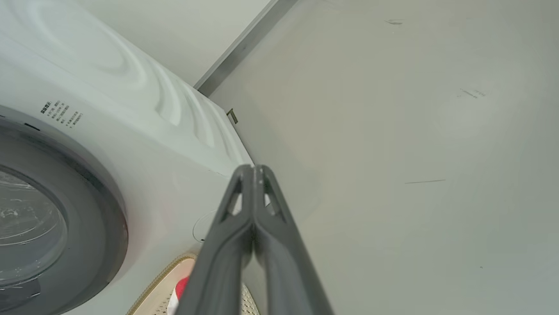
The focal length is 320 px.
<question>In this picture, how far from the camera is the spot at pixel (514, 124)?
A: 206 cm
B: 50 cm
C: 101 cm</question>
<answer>B</answer>
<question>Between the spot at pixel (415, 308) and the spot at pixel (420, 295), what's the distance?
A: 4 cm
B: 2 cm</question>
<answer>B</answer>
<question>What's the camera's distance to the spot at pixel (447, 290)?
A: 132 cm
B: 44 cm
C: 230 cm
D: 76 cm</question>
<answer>B</answer>
